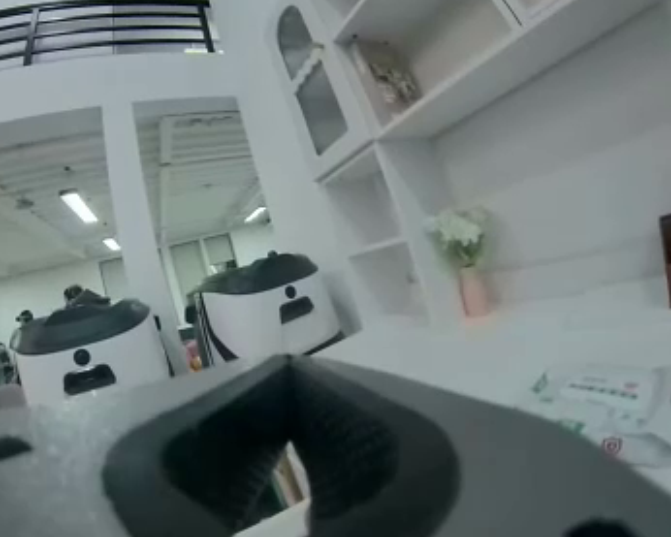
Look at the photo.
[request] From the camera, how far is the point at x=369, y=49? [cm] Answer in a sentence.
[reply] The camera is separated from the point at x=369, y=49 by 66.8 centimeters.
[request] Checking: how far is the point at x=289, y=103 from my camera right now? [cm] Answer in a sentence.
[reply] The point at x=289, y=103 appears at a camera distance of 87.7 centimeters.
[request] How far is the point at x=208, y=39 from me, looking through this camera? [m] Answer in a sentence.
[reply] Measured from the camera, the point at x=208, y=39 is 1.823 meters away.
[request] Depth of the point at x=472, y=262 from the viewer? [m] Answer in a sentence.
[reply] The range from the camera to the point at x=472, y=262 is 0.710 meters.
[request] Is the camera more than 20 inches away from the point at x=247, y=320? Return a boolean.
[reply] True
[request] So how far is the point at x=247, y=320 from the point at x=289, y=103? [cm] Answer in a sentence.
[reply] The segment joining the point at x=247, y=320 and the point at x=289, y=103 has a length of 80.7 centimeters.
